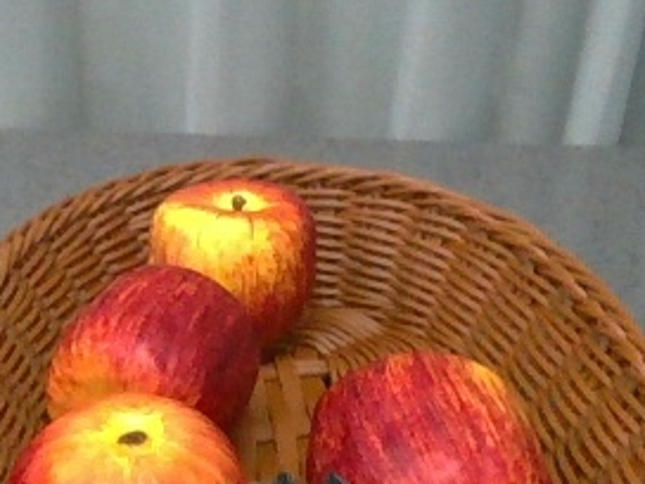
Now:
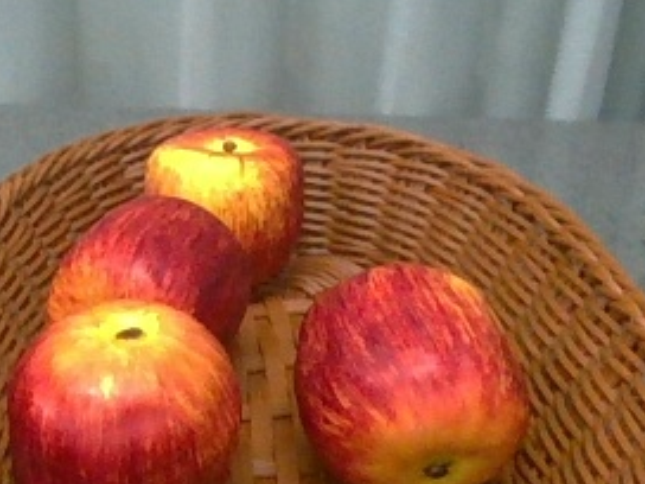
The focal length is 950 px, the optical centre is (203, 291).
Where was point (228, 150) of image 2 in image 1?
[237, 207]
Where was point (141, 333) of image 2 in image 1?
[144, 437]
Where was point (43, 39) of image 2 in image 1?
[47, 60]
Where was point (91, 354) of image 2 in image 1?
[92, 465]
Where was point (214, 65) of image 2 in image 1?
[222, 87]
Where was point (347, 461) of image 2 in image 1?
out of view
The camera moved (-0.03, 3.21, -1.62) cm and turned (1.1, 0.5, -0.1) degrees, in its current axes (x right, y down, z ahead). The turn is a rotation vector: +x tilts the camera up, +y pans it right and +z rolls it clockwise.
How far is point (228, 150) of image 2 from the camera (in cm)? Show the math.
Same point in image 1: (237, 207)
Lens distortion: small
Corrected for the turn = (237, 207) rotated by (-1.1, -0.5, 0.1) degrees = (229, 225)
Disparity in y = 225 - 150 = 75 px
Pixels from centre = 225 - 291 = -66 px
Depth = (focal length * move down - pixels from centre * move ahead) / disparity = (950 * 3.21 - (-66) * (-1.62)) / 75 = (3049.5 - 106.92) / 75 = 2942.58 / 75 = 39.2 cm
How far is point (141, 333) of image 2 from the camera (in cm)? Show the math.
Same point in image 1: (144, 437)
Lens distortion: small
Corrected for the turn = (144, 437) rotated by (-1.1, -0.5, 0.1) degrees = (135, 456)
Disparity in y = 456 - 333 = 123 px
Pixels from centre = 456 - 291 = 165 px
Depth = (focal length * move down - pixels from centre * move ahead) / disparity = (950 * 3.21 - 165 * (-1.62)) / 123 = (3049.5 - (-267.3)) / 123 = 3316.8 / 123 = 27.0 cm
